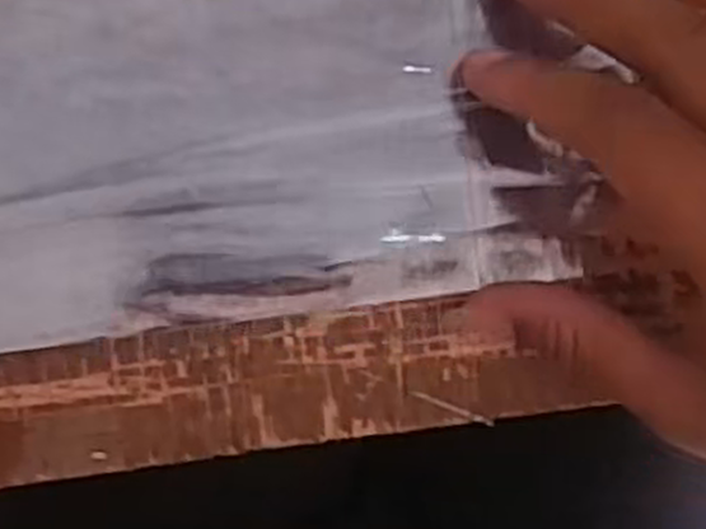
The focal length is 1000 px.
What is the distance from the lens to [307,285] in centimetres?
29.5

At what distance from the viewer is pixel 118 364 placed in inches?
12.05

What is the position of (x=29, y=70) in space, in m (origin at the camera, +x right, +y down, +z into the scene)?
(-0.093, -0.055, 0.282)

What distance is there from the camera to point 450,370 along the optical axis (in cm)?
31.4

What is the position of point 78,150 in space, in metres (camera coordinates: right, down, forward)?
(-0.079, -0.033, 0.282)

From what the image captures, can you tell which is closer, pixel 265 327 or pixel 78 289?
pixel 78 289

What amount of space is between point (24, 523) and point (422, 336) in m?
0.304

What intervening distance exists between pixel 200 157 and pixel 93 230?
0.037 meters

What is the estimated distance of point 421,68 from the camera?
29.8cm

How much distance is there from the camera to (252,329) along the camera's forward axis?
309 mm

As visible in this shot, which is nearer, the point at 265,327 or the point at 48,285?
the point at 48,285

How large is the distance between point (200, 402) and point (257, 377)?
0.020m

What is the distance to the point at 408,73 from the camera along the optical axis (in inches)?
11.75

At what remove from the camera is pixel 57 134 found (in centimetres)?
28.2

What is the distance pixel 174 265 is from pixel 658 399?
138 millimetres

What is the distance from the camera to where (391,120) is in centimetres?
29.8

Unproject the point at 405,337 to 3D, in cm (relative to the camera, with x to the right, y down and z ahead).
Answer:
(1.6, 2.3, 31.3)

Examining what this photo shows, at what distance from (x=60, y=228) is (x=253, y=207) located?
5.6cm

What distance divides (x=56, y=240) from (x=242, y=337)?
0.213 feet

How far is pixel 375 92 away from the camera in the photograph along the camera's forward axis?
29.8cm
